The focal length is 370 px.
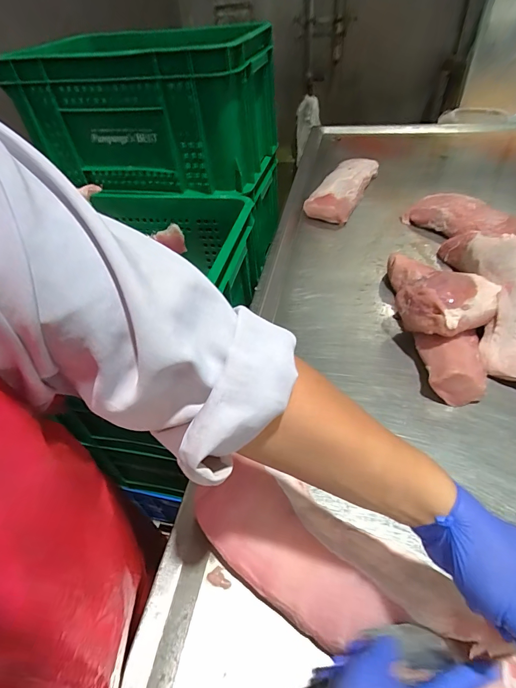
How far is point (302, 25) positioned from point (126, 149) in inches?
63.10

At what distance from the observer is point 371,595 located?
0.369 meters

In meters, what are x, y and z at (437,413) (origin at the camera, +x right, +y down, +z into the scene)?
(0.289, 0.112, 0.593)

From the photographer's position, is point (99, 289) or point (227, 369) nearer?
point (99, 289)

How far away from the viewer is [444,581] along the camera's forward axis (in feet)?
1.239

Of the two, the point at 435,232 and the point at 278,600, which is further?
the point at 435,232

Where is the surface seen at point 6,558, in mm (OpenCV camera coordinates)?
(-146, 124, 214)

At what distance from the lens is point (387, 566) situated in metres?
0.389

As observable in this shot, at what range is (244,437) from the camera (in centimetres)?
25.6

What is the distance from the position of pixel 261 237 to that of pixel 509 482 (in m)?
0.773

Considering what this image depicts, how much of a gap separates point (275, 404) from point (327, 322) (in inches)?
20.67

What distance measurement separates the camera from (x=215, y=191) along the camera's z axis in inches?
31.07

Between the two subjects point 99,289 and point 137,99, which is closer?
point 99,289

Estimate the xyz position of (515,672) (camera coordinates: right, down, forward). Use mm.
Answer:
(227, 289, 325)

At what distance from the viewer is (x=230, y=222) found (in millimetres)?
770

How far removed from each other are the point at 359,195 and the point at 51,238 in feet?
3.698

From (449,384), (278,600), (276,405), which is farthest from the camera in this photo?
(449,384)

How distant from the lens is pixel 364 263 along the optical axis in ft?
2.996

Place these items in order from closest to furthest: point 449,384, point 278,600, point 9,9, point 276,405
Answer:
point 276,405 → point 278,600 → point 449,384 → point 9,9

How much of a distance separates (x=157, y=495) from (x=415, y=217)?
1.091m

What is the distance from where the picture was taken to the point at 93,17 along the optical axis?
110.6 centimetres

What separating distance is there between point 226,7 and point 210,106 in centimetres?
176.0

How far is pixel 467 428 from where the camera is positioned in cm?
56.8
